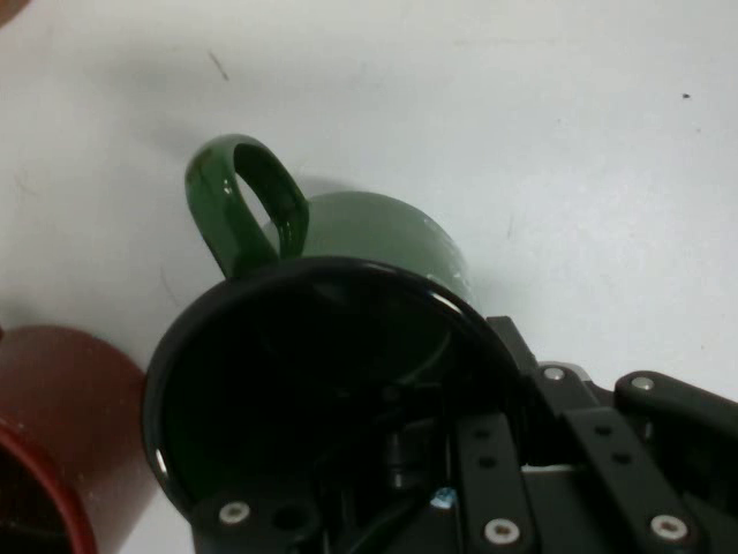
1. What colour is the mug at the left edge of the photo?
Dark red
2. If you measured from the camera, would the loop handle near x=292, y=217 or the surface at x=541, y=484 be closer? Reply in plain English.
Of the loop handle near x=292, y=217 and the surface at x=541, y=484, the lower depth value goes to the surface at x=541, y=484.
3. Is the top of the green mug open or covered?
Open
4. depth of the surface at x=630, y=217
A rough figure will do. Reply in plain English.
The camera's distance to the surface at x=630, y=217 comes out to 25 centimeters.
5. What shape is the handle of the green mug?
It is a curved loop.
6. What's the length of the vector from the surface at x=483, y=202 to the loop handle near x=292, y=217? A rough figure will do. Reply in plain English.
The distance from the surface at x=483, y=202 to the loop handle near x=292, y=217 is 8 centimeters.
